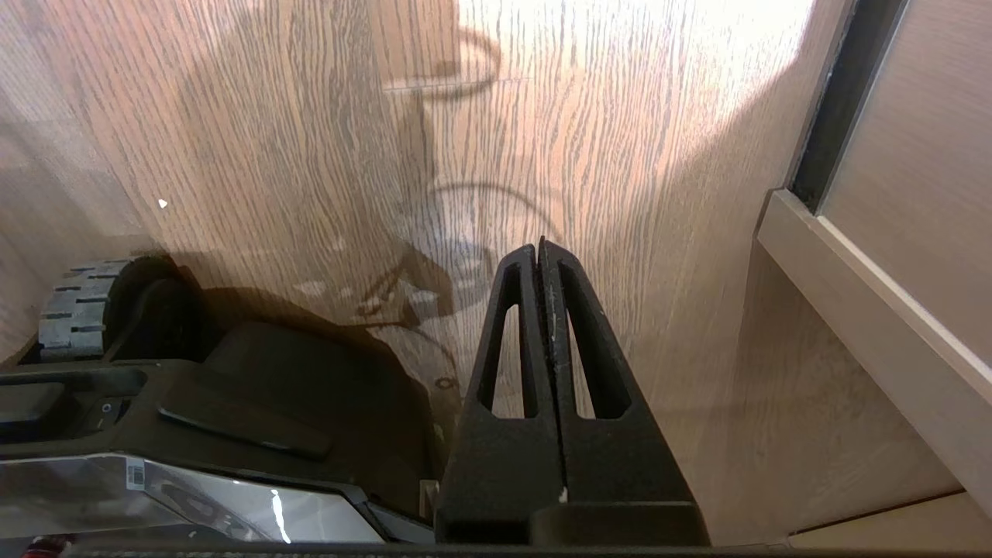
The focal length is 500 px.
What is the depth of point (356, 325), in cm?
55.9
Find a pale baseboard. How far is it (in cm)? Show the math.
Location: (868, 310)
Edge pixels: (864, 368), (930, 313)
Span in the image = sqrt((930 - 864)^2 + (368 - 313)^2) = 86 px
True span ≈ 6.2 cm
Depth = focal length * true span / span in the image = 500 * 6.2 / 86 = 36.0 cm
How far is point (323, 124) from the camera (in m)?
0.420
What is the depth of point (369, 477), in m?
0.396
